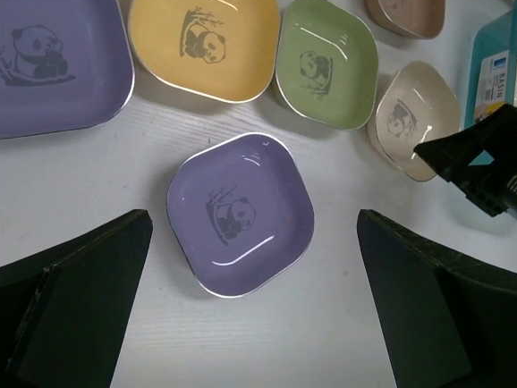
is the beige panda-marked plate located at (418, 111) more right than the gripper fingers Yes
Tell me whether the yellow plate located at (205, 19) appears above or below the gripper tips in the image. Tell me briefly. In the image, the yellow plate located at (205, 19) is above the gripper tips.
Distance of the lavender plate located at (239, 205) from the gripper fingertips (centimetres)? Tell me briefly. That's about 21.8 centimeters.
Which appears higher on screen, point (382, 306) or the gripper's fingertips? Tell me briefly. In the photo, the gripper's fingertips appear higher than point (382, 306).
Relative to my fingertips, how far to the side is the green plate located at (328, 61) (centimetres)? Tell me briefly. About 8.4 centimeters to the right.
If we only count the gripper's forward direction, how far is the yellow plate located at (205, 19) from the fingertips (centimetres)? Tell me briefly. Approximately 26.8 centimeters.
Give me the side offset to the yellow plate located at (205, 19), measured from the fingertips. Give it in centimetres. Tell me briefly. 5.6 centimeters to the left, more or less.
